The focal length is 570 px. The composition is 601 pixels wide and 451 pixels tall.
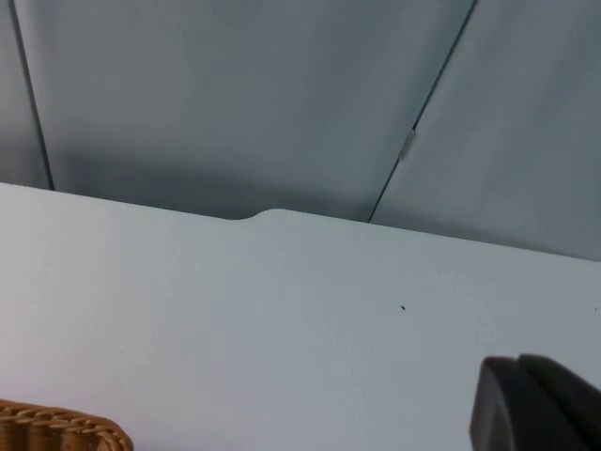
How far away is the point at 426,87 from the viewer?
0.59 metres

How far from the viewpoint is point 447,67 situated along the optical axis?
22.53 inches

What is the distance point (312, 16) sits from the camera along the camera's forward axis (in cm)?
53.8

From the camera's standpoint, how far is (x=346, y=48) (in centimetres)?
56.2

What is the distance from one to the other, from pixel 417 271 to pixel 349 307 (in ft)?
0.36

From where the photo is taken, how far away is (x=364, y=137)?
0.65m

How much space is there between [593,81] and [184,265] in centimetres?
46.3

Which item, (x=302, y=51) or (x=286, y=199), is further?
(x=286, y=199)

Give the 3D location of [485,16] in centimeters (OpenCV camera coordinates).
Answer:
(17.0, -20.6, 52.8)

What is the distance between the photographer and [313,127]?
64.3cm

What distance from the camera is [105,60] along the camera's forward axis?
589mm

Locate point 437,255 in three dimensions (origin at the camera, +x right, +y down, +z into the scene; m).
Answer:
(0.174, 0.017, 0.724)

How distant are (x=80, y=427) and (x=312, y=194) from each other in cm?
39.7

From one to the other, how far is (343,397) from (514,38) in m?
0.39

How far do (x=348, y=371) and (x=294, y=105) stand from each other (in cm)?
29.0

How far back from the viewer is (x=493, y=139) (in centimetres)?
64.1

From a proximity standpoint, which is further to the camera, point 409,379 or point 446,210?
point 446,210

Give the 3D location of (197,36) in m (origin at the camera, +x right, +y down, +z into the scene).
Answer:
(-0.099, -0.200, 0.560)

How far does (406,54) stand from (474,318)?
0.31 meters

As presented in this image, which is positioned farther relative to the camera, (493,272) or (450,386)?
(493,272)

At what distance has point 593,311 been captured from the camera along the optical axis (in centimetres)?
72.4
